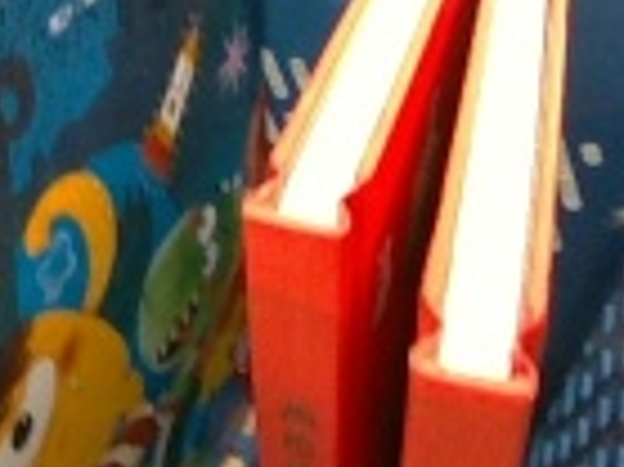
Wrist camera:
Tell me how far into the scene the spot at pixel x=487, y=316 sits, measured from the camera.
0.096 m
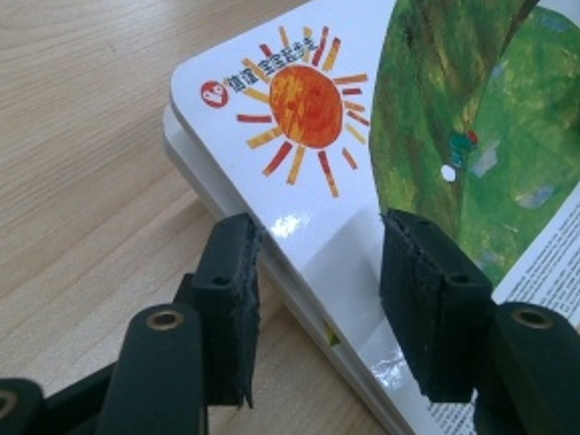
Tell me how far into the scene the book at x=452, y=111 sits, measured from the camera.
0.132 m
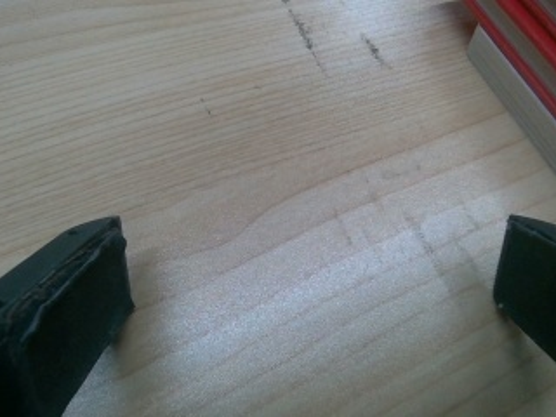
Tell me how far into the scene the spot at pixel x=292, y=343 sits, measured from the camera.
0.092 m
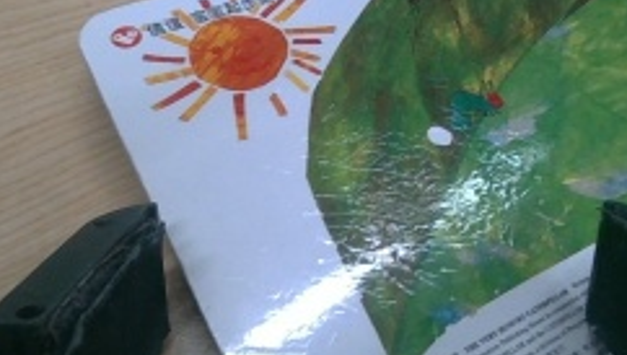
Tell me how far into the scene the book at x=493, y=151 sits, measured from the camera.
0.119 m
